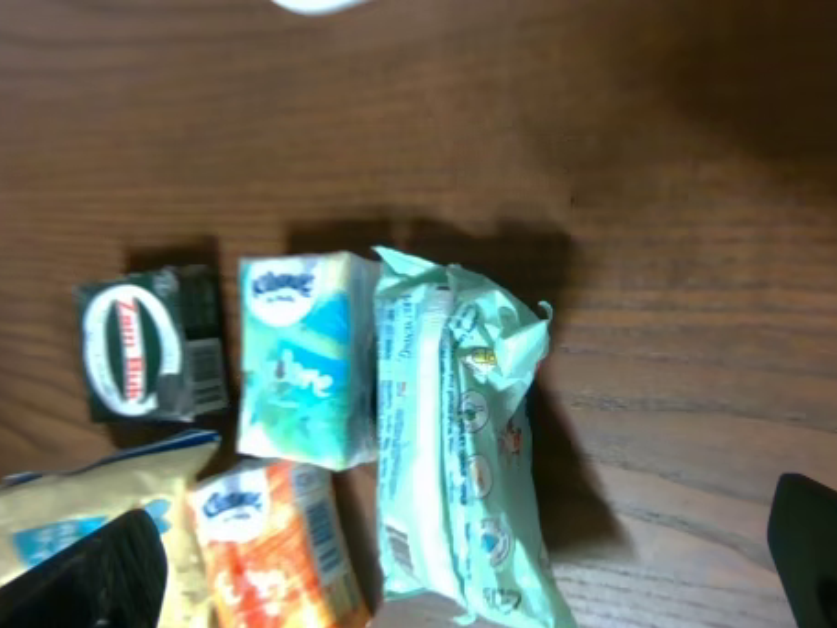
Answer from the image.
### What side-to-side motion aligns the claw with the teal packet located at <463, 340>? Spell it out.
right four millimetres

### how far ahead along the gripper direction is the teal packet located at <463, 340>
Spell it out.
eighty-three millimetres

